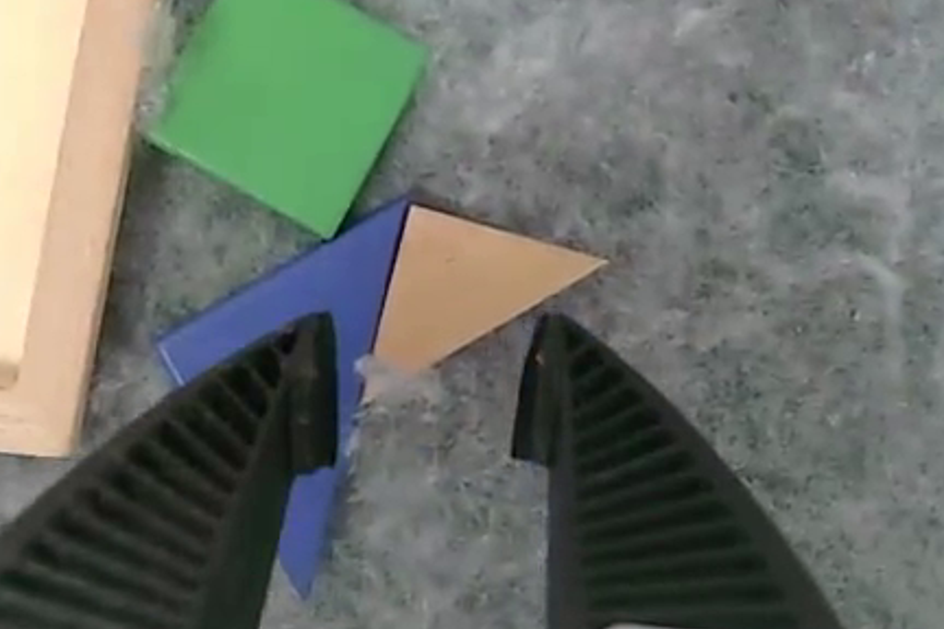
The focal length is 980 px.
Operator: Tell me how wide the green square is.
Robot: about 1.4 inches
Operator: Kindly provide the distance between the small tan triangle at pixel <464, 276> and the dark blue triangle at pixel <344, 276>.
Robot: about 0.8 inches
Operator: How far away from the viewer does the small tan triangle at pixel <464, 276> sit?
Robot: about 6.5 inches
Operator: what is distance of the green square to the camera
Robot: about 6.4 inches
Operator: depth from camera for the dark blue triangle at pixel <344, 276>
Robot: about 6.4 inches
